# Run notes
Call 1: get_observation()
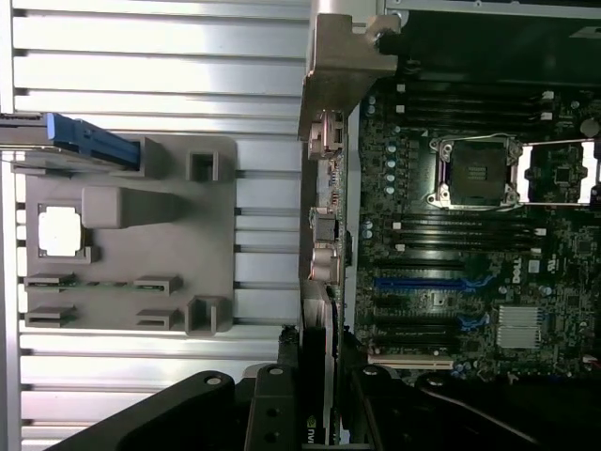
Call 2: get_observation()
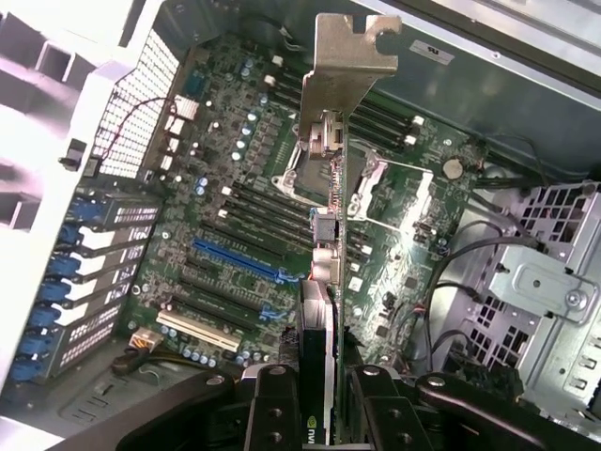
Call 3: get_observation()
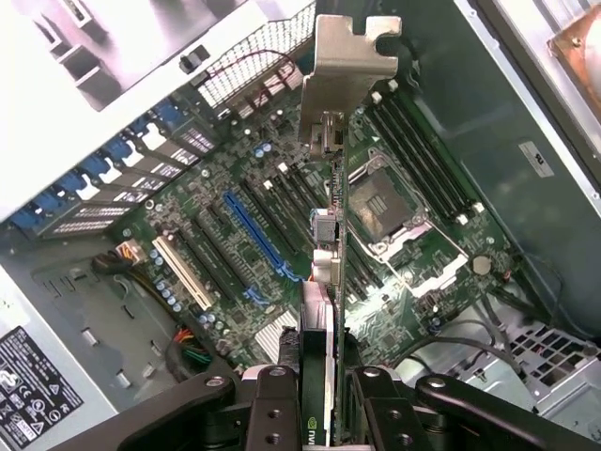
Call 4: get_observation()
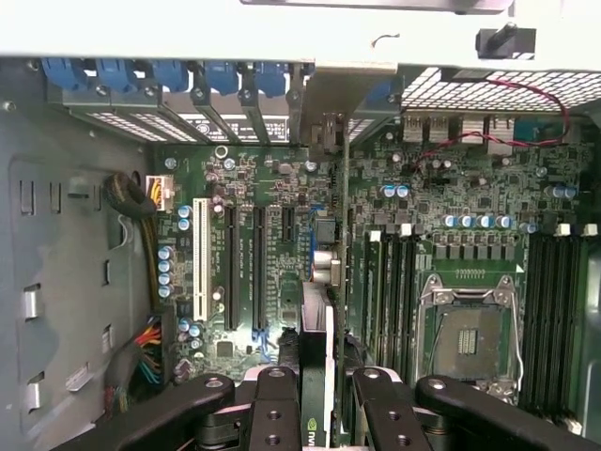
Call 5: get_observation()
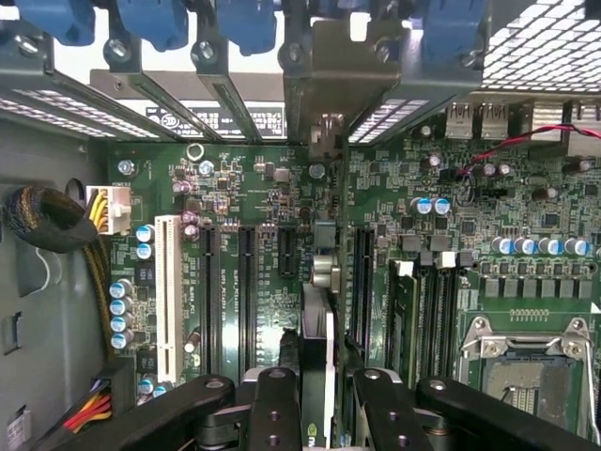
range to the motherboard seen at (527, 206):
8in
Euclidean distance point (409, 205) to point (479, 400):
5in
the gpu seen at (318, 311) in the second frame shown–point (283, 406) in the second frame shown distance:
2in
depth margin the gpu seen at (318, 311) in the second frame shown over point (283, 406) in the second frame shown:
2in
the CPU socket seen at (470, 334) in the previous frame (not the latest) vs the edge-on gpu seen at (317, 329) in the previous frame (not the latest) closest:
the edge-on gpu
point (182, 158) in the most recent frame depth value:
8in
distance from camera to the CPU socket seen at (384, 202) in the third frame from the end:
15in
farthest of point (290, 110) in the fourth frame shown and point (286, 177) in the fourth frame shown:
point (286, 177) in the fourth frame shown
